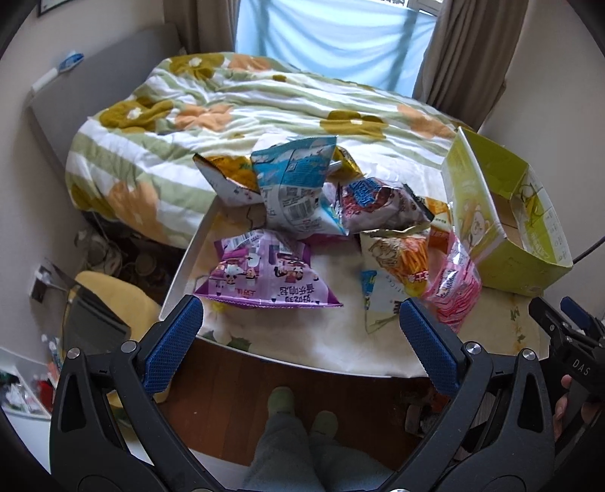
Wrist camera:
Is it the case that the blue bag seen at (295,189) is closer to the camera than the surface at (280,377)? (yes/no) yes
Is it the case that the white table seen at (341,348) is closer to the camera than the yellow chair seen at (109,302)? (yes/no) yes
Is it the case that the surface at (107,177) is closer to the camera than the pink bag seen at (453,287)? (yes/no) no
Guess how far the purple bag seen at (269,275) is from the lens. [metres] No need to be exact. roughly 0.23 metres
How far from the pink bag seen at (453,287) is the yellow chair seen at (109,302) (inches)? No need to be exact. roughly 33 inches
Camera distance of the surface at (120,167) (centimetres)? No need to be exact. roughly 59 centimetres
